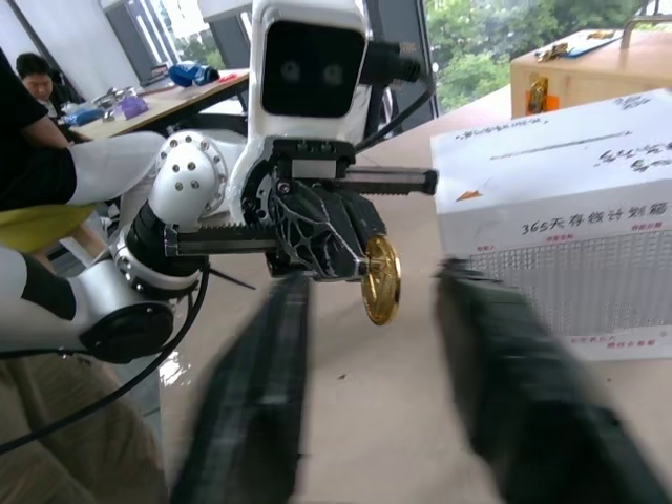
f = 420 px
How much distance lies between pixel (330,113) and the coin at (380,280), point to point, in metres?
=> 0.102 metres
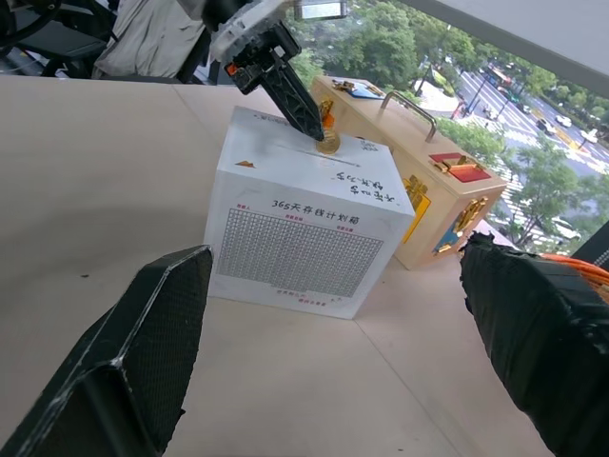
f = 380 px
How much distance lies between the white box at (300,247) and pixel (280,336), point to point, in metres?
=> 0.096 metres
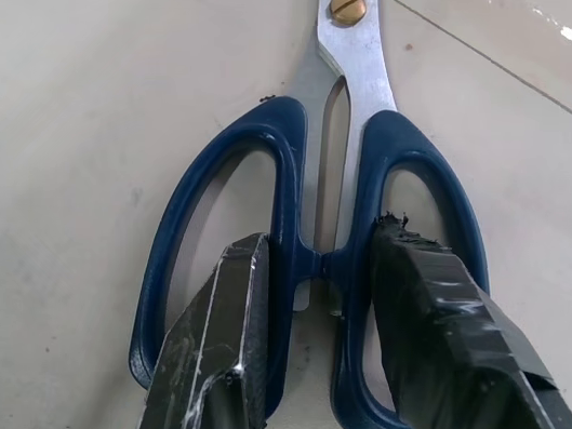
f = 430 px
How much distance lies between the scissors at (310,270) and pixel (534,405), point to point, in metres?
=> 0.049 metres
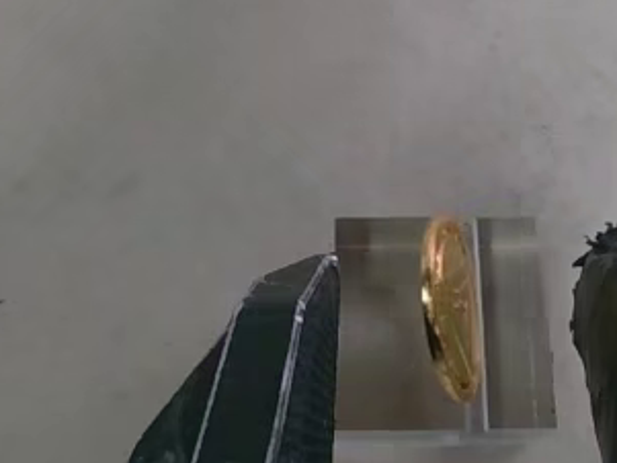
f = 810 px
How much distance lies between pixel (288,166) and pixel (349,267), point to point, in metres?
=> 0.021 metres
